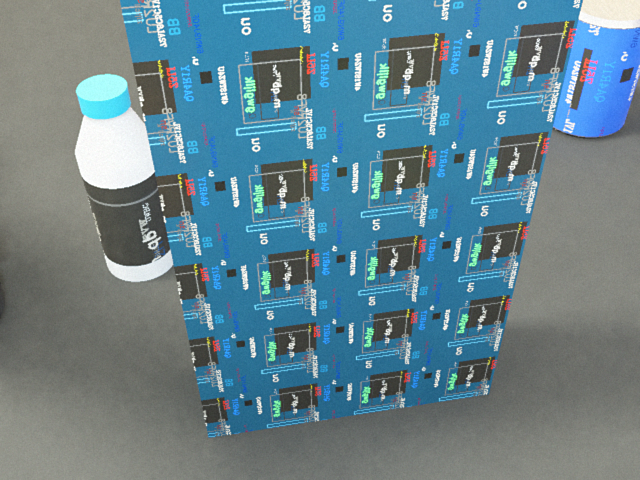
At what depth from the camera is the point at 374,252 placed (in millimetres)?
361

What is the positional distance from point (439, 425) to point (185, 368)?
0.162 metres

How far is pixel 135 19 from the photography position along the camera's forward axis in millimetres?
263

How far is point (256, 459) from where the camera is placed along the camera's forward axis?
1.418 feet

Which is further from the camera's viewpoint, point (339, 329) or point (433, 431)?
point (433, 431)

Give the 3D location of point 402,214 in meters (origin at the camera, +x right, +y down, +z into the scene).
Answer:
(0.038, -0.012, 0.348)

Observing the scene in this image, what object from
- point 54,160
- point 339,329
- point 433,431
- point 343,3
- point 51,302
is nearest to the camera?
point 343,3

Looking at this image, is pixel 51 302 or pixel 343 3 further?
pixel 51 302

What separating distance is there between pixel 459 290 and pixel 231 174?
0.143 meters

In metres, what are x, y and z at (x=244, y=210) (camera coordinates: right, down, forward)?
(-0.033, -0.013, 0.330)

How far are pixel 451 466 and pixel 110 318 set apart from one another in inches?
9.59

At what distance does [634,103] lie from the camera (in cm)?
69.5

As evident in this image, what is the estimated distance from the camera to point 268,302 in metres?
0.372

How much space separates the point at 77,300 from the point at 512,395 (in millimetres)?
297

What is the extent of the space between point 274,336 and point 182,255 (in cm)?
7.6

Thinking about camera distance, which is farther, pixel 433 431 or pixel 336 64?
pixel 433 431

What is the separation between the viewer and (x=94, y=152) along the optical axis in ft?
1.529

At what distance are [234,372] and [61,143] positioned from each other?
1.143 feet

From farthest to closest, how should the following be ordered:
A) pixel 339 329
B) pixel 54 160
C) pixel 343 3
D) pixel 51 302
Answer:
pixel 54 160
pixel 51 302
pixel 339 329
pixel 343 3

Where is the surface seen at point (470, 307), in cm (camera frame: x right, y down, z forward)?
(8.0, 3.6, 40.2)

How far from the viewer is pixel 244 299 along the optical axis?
0.368 m

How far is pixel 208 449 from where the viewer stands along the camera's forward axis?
437 mm

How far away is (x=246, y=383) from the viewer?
41.3 cm
